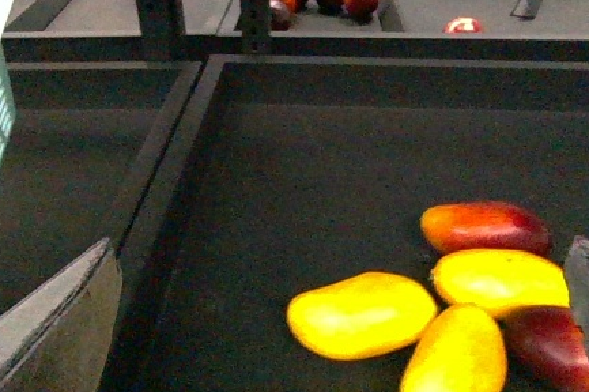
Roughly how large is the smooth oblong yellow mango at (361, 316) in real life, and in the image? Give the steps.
True size ≈ 12.6 cm
Endpoints: (296, 338), (430, 295)
Size in the image = sqrt((430 - 296)^2 + (338 - 295)^2) = 141 px
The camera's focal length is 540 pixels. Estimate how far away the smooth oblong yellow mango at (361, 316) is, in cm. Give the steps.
Depth = focal length * true size / size in the image = 540 * 12.6 / 141 = 48.3 cm
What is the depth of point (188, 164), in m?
0.657
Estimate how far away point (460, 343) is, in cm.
42.5
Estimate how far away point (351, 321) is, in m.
0.465
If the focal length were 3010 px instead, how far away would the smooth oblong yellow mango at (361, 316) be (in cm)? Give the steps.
Depth = focal length * true size / size in the image = 3010 * 12.6 / 141 = 269.0 cm
